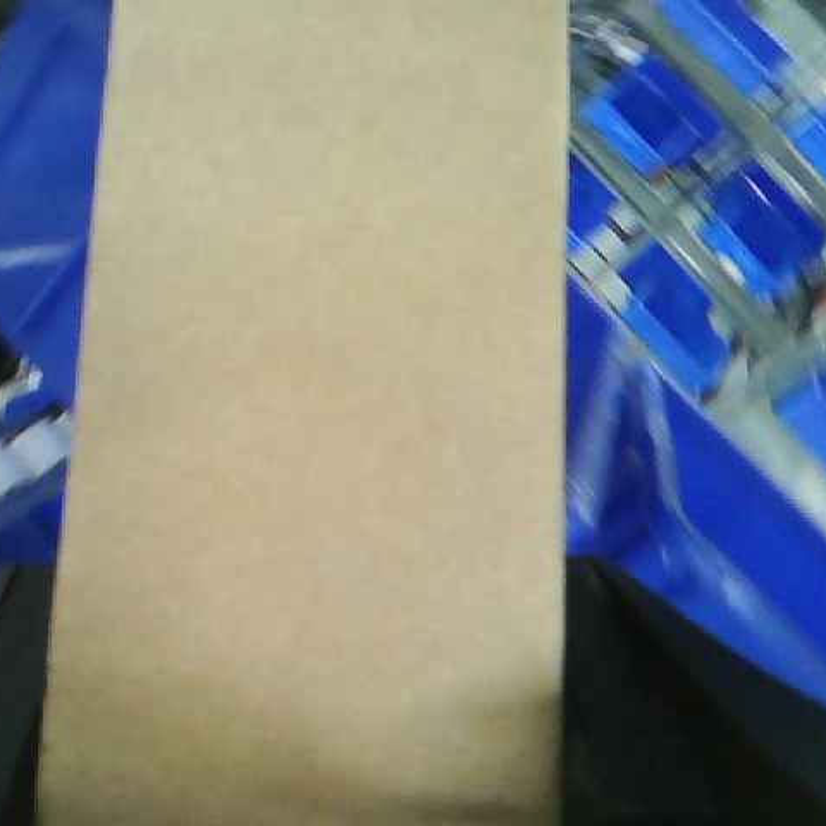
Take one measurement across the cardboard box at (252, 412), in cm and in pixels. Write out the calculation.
Actual span ~ 5.4 cm
Edge pixels: (78, 411), (563, 414)
Span in the image = sqrt((563 - 78)**2 + (414 - 411)**2) = 485 px
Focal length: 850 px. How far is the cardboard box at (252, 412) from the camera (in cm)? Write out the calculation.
Depth = focal length * actual span / span in the image = 850 * 5.4 / 485 = 9.5 cm
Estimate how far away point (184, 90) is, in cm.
10.1
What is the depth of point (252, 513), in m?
0.09
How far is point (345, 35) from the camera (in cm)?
10.2
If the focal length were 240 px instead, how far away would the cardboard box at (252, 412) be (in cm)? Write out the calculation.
Depth = focal length * actual span / span in the image = 240 * 5.4 / 485 = 2.7 cm
